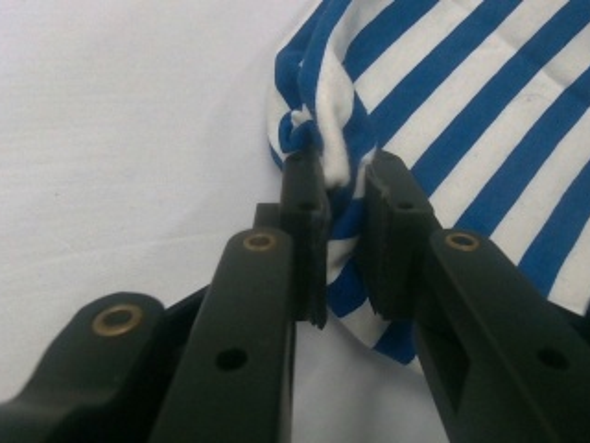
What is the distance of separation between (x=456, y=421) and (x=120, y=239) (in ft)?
0.288

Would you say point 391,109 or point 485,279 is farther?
point 391,109

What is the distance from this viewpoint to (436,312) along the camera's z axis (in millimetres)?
79

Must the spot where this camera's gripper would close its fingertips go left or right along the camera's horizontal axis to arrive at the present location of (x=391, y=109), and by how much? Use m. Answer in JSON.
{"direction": "right", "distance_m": 0.020}

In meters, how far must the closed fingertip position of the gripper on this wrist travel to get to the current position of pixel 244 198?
0.024

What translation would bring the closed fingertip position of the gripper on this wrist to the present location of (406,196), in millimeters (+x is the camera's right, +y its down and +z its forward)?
(16, -1, -19)

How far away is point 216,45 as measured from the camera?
0.127 meters

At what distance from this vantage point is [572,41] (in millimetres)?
139

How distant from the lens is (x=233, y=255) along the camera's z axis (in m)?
0.076

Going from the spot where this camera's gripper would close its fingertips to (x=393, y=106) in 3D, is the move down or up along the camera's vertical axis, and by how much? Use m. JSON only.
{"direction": "up", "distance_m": 0.030}

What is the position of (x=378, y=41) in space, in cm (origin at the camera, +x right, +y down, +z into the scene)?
(2.6, -5.6, 12.3)

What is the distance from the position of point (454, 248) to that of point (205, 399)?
0.177 ft

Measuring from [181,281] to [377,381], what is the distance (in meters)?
0.056

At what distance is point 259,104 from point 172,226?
4.5 centimetres

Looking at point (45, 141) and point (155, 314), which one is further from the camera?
point (45, 141)

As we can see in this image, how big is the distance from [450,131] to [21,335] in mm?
126

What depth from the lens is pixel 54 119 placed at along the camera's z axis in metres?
0.115

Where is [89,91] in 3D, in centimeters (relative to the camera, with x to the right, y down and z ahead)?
(-6.0, -3.8, 11.8)

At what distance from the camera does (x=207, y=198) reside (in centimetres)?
11.1

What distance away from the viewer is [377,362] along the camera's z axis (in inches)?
3.92

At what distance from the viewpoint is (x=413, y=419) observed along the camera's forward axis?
0.319 feet

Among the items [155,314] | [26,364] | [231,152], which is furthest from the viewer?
[231,152]

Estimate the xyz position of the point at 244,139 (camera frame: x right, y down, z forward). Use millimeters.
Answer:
(-15, -24, 117)

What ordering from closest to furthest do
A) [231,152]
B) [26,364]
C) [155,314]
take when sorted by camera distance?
[155,314]
[26,364]
[231,152]

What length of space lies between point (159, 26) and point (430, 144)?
0.301 feet

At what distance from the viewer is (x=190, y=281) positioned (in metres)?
0.104
